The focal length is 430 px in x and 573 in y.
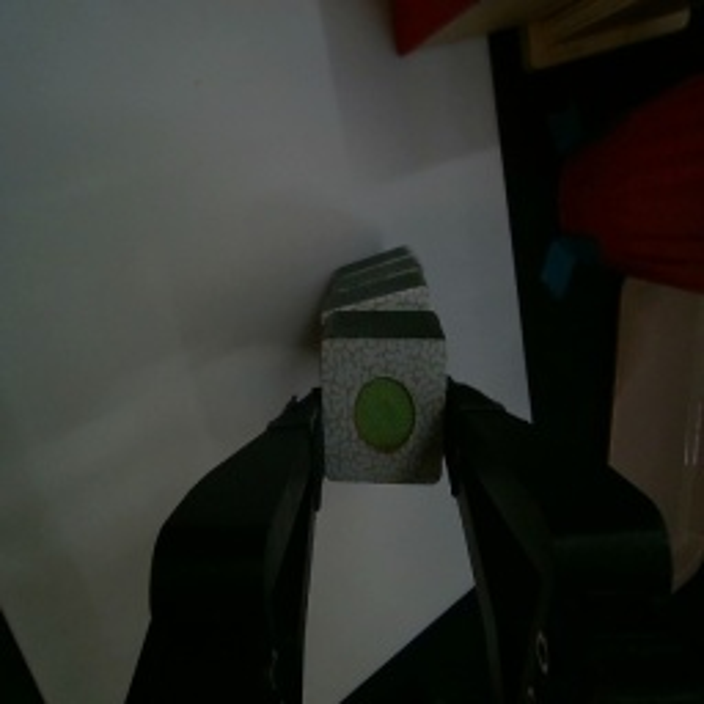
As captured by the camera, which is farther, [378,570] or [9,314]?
[378,570]

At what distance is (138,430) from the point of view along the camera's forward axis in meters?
0.186

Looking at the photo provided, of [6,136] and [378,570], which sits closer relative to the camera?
[6,136]

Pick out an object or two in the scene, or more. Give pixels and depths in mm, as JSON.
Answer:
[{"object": "sushi roll", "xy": [383, 358], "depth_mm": 122}, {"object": "white cutting board", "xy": [166, 248], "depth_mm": 182}]

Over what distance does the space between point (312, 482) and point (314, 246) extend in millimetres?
113

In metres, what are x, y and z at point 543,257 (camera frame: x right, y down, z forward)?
(0.123, -0.047, 0.280)

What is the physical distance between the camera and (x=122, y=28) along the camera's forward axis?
0.543 feet

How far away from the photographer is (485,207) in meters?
0.253

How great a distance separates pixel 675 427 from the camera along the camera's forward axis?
1.239 feet

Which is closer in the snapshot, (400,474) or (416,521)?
(400,474)

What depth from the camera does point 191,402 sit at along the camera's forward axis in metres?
0.194

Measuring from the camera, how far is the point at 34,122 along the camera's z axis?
0.157 meters

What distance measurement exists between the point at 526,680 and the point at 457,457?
0.044 meters

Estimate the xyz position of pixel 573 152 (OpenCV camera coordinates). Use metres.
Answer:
(0.143, -0.099, 0.279)

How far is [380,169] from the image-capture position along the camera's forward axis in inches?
8.68

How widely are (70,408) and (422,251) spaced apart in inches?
6.93

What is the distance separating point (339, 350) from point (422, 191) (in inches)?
5.31

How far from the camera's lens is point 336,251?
0.707 feet
